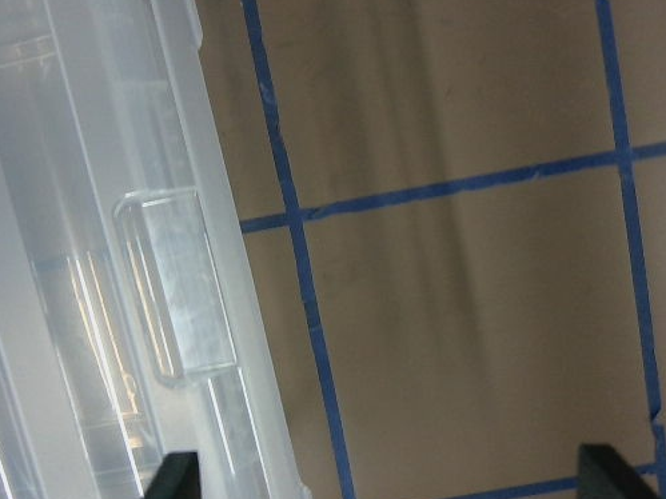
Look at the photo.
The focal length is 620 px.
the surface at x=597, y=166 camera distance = 43.5 centimetres
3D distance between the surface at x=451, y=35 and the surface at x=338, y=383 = 26.2 centimetres
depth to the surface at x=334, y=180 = 44.1 centimetres
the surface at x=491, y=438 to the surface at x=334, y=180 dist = 22.6 centimetres
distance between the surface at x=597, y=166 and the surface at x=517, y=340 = 13.8 centimetres
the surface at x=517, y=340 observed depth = 45.6 centimetres
